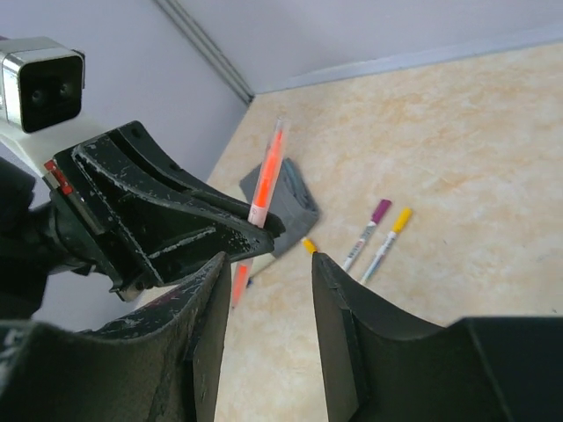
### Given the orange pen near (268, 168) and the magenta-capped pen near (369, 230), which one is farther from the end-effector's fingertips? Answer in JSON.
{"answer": "magenta-capped pen"}

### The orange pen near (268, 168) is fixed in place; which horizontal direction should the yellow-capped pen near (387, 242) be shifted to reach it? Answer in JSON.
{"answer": "left"}

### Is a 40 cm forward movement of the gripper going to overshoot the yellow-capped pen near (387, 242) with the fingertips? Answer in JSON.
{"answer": true}

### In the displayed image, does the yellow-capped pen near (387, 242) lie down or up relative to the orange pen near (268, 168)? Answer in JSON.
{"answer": "down"}

